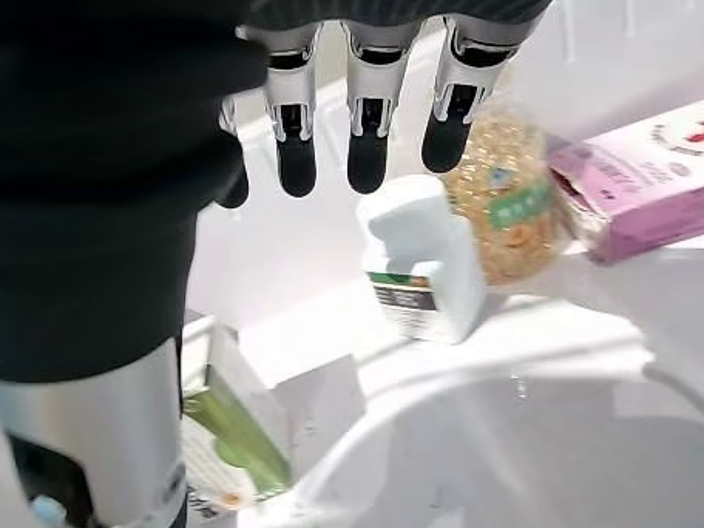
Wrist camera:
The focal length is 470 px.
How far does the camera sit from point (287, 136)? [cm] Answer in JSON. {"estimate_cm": 15.1}
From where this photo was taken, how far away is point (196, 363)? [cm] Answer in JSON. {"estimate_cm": 17.7}
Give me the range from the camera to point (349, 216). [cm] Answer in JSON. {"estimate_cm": 28.6}
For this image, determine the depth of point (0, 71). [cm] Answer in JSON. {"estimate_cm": 4.1}
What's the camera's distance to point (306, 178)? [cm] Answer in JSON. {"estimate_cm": 16.5}
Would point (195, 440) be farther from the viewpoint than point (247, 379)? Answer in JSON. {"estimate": false}
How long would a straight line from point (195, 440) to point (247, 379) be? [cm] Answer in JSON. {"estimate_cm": 3.7}
